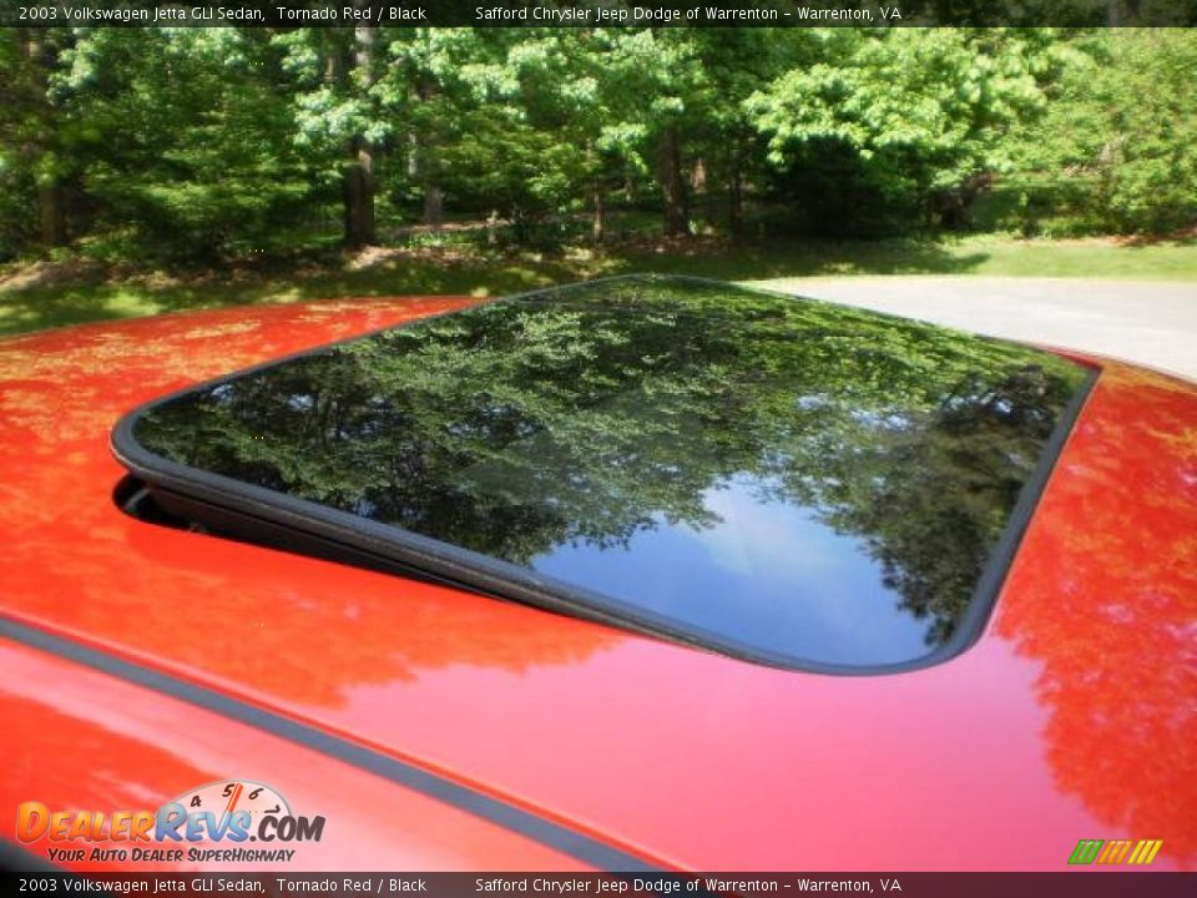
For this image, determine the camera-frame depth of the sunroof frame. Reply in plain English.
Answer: Around 0.864 metres.
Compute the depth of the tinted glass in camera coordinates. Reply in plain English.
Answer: That's 1.019 metres.
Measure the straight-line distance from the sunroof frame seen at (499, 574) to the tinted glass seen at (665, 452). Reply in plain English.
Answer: I get 0.202 metres.
